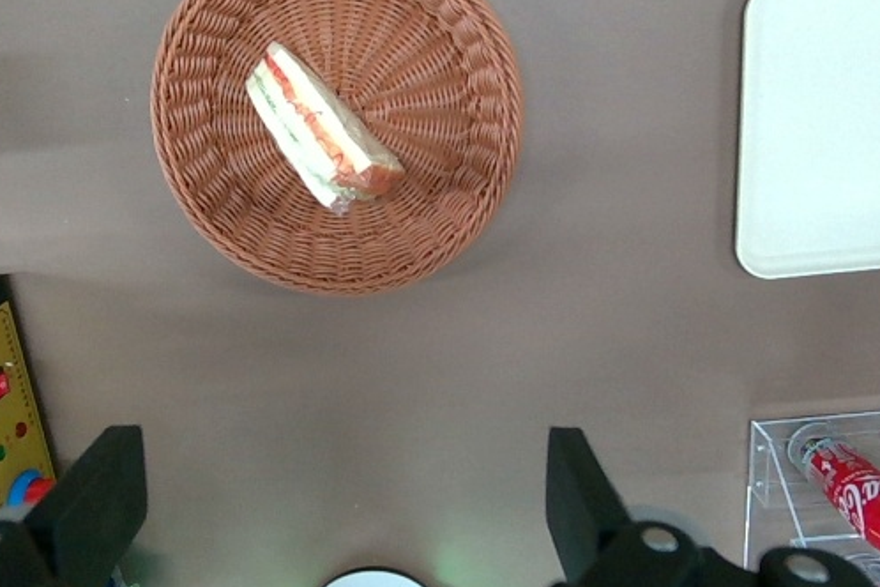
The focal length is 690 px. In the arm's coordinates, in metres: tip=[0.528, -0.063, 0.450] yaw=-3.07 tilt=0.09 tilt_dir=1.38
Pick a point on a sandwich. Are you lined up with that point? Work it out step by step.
Sandwich: at (322, 131)
Going straight down, the gripper lands at: (394, 161)
Offset right in the picture ≈ -0.051 m
Offset up in the picture ≈ 0.029 m
Picture right, in the arm's axes = (cos(yaw), sin(yaw)) = (cos(-3.07), sin(-3.07)) = (-0.997, -0.072)
Picture up, in the arm's axes = (-sin(yaw), cos(yaw)) = (0.072, -0.997)
Move = offset right × picture right + offset up × picture up = -0.051 × (-0.997, -0.072) + 0.029 × (0.072, -0.997) = (0.053, -0.025) m
New position = tip + move = (0.528, -0.063) + (0.053, -0.025) = (0.581, -0.088) m
Length of the move = √(0.053² + (-0.025)²) = 0.059 m
Lined up (within 0.02 m)? 0.059 ≥ 0.02, so no
